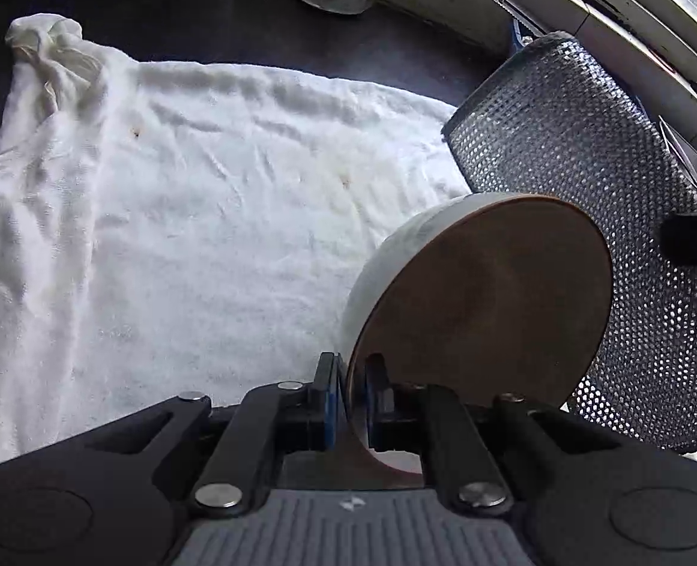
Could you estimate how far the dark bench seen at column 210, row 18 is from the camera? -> It's roughly 28.7 centimetres from the lens.
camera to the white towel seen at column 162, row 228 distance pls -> The depth is 18.9 centimetres.
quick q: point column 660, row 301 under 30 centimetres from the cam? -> Yes.
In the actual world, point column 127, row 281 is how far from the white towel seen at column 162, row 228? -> roughly 3.1 centimetres
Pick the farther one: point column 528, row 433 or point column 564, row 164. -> The farther one is point column 564, row 164.
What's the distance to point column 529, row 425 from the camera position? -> Maybe 7.9 centimetres.
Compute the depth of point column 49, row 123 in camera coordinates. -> The camera is 18.2 centimetres from point column 49, row 123.
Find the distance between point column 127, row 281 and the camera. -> Looks like 17.1 centimetres.
